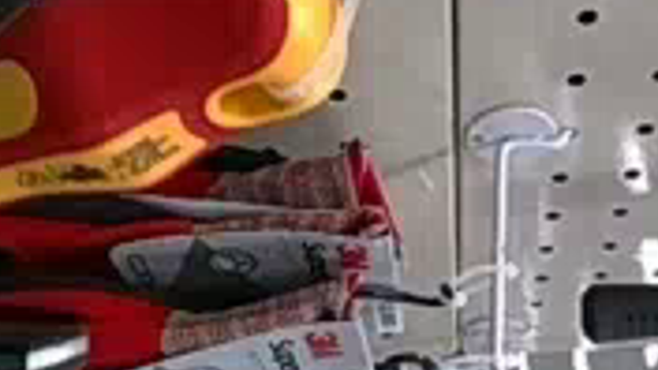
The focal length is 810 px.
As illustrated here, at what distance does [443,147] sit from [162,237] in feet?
0.37

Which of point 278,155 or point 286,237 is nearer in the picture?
point 286,237

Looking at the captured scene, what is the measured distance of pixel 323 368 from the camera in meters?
0.25

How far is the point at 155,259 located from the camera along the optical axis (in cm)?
25.7

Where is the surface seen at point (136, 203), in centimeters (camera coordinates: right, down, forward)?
(-5.7, 0.6, 25.2)

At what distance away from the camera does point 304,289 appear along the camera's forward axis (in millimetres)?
250

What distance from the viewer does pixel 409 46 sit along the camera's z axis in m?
0.26

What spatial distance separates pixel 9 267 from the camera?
260 millimetres

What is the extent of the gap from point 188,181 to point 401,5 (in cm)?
9.0

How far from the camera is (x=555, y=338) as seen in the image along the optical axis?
45.7 centimetres

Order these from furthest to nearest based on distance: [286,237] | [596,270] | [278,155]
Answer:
1. [596,270]
2. [278,155]
3. [286,237]

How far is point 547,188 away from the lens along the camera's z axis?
0.33 metres

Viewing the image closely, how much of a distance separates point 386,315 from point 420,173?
66 millimetres

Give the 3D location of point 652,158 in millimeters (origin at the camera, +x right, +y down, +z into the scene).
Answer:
(128, -10, 309)

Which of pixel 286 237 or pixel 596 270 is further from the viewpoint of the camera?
pixel 596 270

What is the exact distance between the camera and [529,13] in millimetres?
248

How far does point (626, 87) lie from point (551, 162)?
4.8 cm

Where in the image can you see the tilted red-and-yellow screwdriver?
[57, 87]
